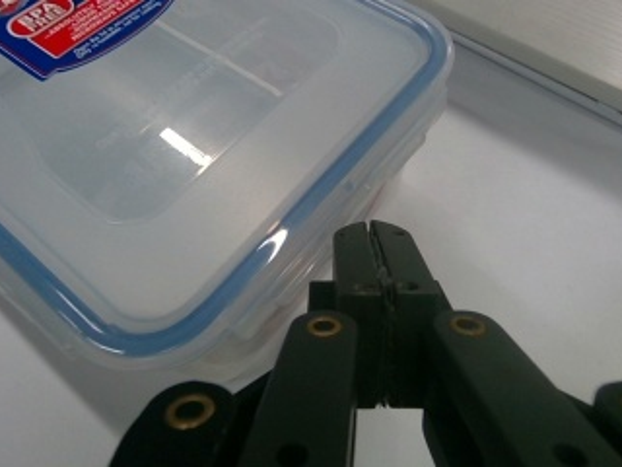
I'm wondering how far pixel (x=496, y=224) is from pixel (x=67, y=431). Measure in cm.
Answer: Just about 16.8 cm.
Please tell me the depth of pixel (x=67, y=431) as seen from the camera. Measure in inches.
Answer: Pixel (x=67, y=431) sits about 5.5 in away.
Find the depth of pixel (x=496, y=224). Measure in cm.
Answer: Roughly 16.4 cm from the viewpoint.
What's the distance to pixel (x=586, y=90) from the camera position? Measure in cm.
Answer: Approximately 18.6 cm.
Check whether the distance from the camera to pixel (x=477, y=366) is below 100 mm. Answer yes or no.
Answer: yes
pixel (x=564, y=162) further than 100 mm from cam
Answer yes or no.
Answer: yes
